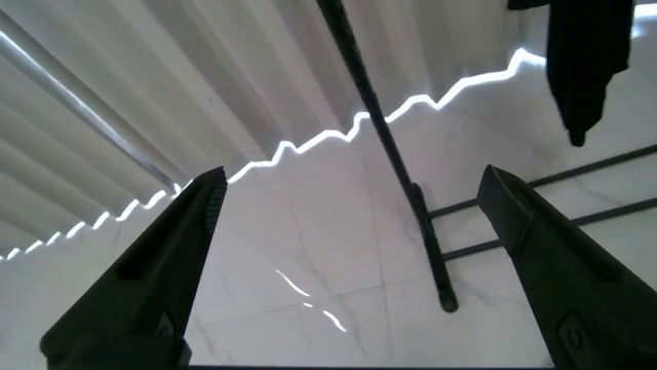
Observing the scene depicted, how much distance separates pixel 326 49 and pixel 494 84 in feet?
1.885

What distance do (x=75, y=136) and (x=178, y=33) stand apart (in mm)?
648

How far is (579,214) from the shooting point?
2.632 ft

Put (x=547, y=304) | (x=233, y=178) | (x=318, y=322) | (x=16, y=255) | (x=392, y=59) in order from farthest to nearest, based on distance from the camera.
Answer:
(x=16, y=255) > (x=233, y=178) > (x=392, y=59) > (x=318, y=322) > (x=547, y=304)

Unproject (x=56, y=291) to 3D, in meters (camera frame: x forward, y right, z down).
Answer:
(1.483, -1.199, 0.470)

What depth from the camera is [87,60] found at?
104.5 cm

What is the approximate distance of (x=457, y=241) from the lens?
879 mm

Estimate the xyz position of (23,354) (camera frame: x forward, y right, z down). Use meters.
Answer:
(1.353, -1.228, 0.683)

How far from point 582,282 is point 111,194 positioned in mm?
1777

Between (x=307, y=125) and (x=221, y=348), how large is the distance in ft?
2.644

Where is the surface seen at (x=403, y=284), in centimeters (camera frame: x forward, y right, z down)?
(86.1, 20.5, 25.2)

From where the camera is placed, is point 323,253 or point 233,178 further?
point 233,178

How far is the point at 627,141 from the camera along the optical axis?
0.849 m

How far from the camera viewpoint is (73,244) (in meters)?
1.631

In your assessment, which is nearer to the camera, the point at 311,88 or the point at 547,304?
the point at 547,304

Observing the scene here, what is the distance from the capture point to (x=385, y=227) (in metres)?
0.984

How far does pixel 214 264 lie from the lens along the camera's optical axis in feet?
3.828

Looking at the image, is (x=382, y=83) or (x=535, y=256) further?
(x=382, y=83)

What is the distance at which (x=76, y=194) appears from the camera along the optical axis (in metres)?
1.511

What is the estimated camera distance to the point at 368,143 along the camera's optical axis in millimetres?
1219

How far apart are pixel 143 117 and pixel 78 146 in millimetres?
338

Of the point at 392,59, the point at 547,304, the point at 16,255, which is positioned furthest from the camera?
the point at 16,255

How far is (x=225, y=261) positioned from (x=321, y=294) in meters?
0.401
